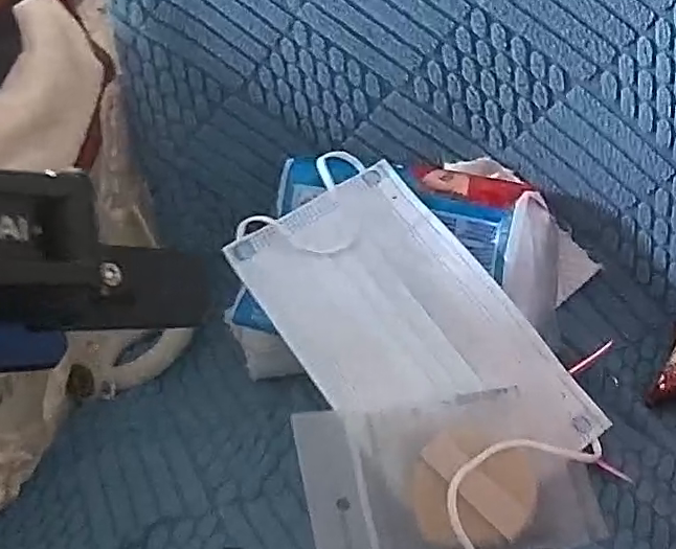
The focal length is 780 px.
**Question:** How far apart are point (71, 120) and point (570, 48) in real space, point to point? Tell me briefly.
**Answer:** About 0.264 metres, straight-line.

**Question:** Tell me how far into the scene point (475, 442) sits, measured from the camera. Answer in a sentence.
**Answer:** The camera is 0.317 metres from point (475, 442).

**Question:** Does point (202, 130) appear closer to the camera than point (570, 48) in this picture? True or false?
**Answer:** false

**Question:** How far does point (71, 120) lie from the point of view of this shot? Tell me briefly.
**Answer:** About 0.408 metres from the camera.

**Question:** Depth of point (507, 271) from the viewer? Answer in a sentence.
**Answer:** It's roughly 0.327 metres from the lens.

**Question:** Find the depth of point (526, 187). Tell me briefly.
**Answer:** Looks like 0.332 metres.

